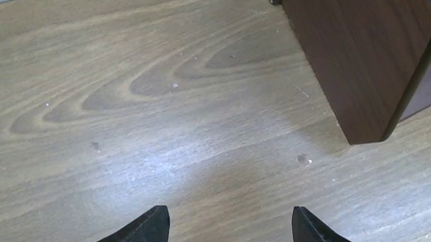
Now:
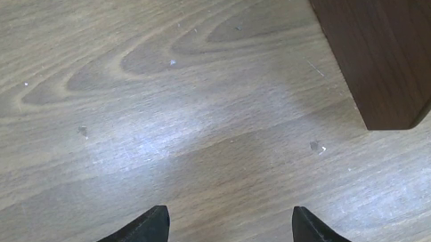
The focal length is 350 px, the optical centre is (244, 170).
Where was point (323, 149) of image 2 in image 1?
[309, 161]
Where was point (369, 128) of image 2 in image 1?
[350, 143]
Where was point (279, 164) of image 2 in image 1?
[269, 175]
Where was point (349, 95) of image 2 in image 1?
[332, 114]
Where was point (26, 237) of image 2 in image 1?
[41, 240]
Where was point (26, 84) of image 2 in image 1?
[47, 105]
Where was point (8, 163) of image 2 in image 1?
[28, 173]
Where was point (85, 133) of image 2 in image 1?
[97, 147]
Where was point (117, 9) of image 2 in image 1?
[128, 40]
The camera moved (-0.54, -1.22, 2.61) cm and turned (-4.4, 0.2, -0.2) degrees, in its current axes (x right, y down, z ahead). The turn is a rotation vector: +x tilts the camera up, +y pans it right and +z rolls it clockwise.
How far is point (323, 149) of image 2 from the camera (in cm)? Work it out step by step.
In image 1: (309, 161)
Lens distortion: small
Without the rotation = (309, 161) rotated by (4.4, -0.2, 0.2) degrees = (308, 134)
Parallax in x = 308 - 323 = -15 px
Pixels from centre = 308 - 244 = 64 px
Depth = (focal length * move right - pixels from centre * move ahead) / parallax = (350 * (-0.54) - 64 * 2.61) / (-15) = (-189 - 167.04) / (-15) = -356.04 / (-15) = 23.7 cm
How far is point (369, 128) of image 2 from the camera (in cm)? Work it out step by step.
In image 1: (350, 143)
Lens distortion: small
Without the rotation = (350, 143) rotated by (4.4, -0.2, 0.2) degrees = (350, 116)
Parallax in x = 350 - 369 = -19 px
Pixels from centre = 350 - 244 = 106 px
Depth = (focal length * move right - pixels from centre * move ahead) / parallax = (350 * (-0.54) - 106 * 2.61) / (-19) = (-189 - 276.66) / (-19) = -465.66 / (-19) = 24.5 cm
